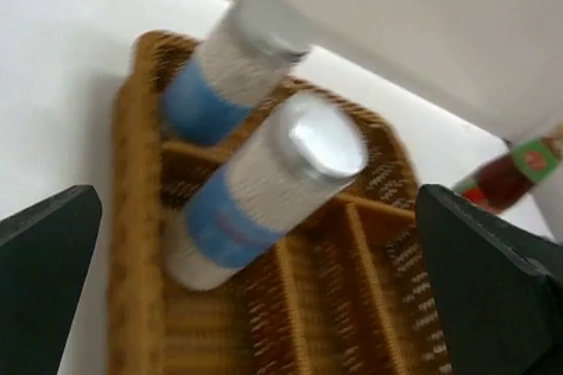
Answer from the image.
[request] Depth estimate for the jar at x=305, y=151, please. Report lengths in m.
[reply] From where the picture was taken, the jar at x=305, y=151 is about 0.282 m away.
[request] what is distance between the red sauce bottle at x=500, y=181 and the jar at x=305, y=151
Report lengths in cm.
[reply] Straight-line distance, the red sauce bottle at x=500, y=181 to the jar at x=305, y=151: 34.3 cm.
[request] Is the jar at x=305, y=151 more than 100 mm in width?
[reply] no
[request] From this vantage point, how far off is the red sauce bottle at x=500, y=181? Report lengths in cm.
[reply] The camera sees the red sauce bottle at x=500, y=181 at a depth of 54.7 cm.
